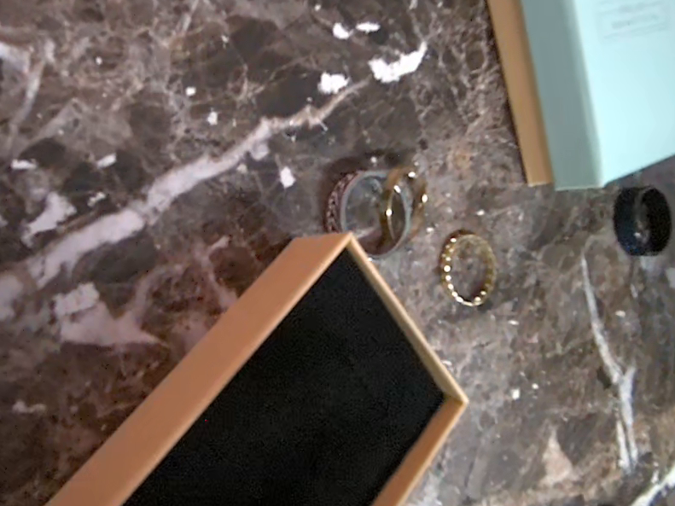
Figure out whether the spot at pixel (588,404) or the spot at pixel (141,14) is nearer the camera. The spot at pixel (141,14)
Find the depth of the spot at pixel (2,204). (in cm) Around 10.7 centimeters
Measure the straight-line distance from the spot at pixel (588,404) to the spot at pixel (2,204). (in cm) Around 18.2 centimeters
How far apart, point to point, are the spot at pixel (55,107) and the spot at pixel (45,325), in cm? Around 4.1 centimeters
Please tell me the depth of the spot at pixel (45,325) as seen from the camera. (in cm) Around 11.2 centimeters
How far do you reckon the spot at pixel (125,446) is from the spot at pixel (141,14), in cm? Around 8.4 centimeters
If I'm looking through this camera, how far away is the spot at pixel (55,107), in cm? Around 11.2 centimeters
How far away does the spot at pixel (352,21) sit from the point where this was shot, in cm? Around 15.1 centimeters
